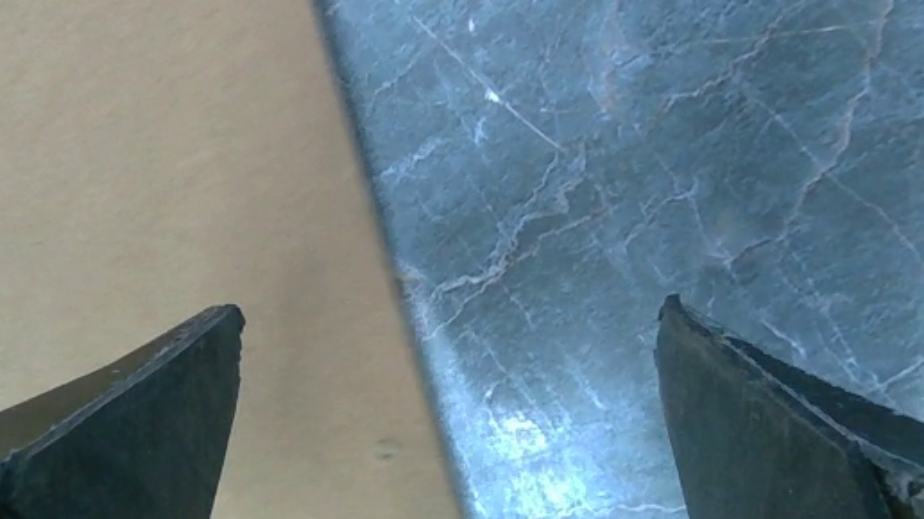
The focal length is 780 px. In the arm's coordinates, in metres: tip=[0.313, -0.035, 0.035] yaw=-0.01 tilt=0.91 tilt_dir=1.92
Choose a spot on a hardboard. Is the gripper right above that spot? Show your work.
Hardboard: pixel (29, 160)
Going straight down, the gripper lands at: (497, 301)
Error right in the picture ≈ -0.148 m
Error up in the picture ≈ 0.035 m
Picture right, in the arm's axes = (cos(yaw), sin(yaw)) = (cos(-0.01), sin(-0.01)) = (1.000, -0.010)
Picture up, in the arm's axes = (-sin(yaw), cos(yaw)) = (0.010, 1.000)
Move = error right × picture right + error up × picture up = -0.148 × (1.000, -0.010) + 0.035 × (0.010, 1.000) = (-0.148, 0.036) m
New position = tip + move = (0.313, -0.035) + (-0.148, 0.036) = (0.165, 0.001) m
Length of the move = √((-0.148)² + 0.036²) = 0.152 m
Lined up (within 0.02 m)? 0.152 ≥ 0.02, so no
